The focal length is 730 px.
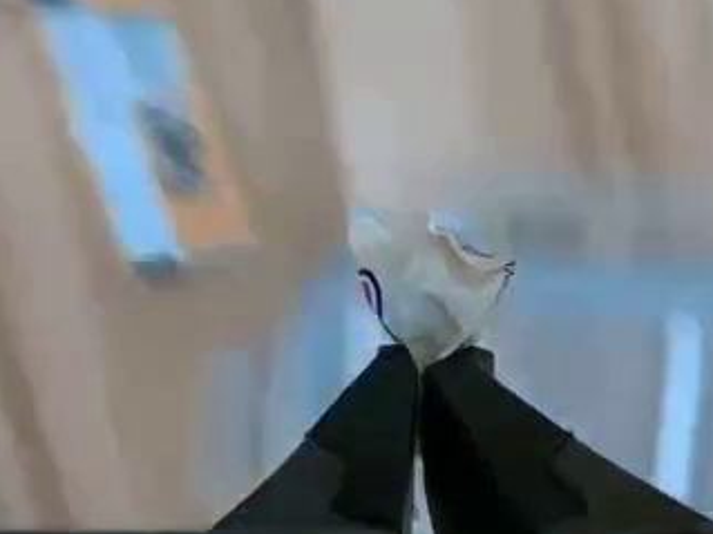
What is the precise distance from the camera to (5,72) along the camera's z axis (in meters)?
0.214

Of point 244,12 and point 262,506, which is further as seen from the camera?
point 244,12

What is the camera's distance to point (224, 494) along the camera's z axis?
237 millimetres

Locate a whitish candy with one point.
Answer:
(432, 280)

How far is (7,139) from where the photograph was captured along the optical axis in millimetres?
216

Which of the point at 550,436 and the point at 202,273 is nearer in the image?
the point at 550,436

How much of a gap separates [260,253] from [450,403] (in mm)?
156

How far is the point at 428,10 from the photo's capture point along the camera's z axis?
9.22 inches

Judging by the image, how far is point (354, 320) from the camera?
239mm

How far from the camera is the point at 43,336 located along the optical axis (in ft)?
0.738

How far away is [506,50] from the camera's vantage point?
9.39 inches

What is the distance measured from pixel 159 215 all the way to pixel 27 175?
41mm

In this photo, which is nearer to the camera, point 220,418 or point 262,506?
point 262,506

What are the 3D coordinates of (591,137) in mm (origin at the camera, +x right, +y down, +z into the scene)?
(79, -44, 245)

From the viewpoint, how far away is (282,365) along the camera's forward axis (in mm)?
237

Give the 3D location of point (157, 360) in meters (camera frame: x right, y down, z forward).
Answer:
(-0.063, 0.030, 0.231)

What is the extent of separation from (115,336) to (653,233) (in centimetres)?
18.3

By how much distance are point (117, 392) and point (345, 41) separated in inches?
5.24
